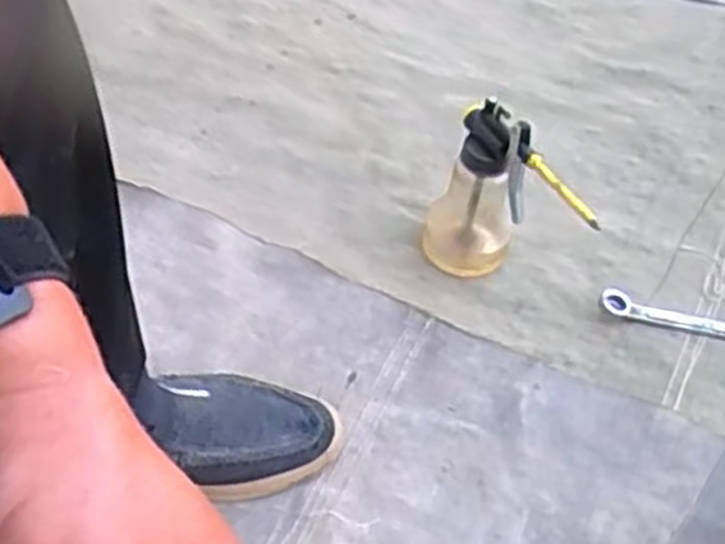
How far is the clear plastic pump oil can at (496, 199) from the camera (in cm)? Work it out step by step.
Opposite edges: (495, 98), (585, 224)
True span ≈ 13.4 cm
Apparent span = √((585 − 495)² + (224 − 98)²) = 155 px
Focal length ≈ 910 px
Depth = focal length × true span / apparent span = 910 × 13.4 / 155 = 78.7 cm
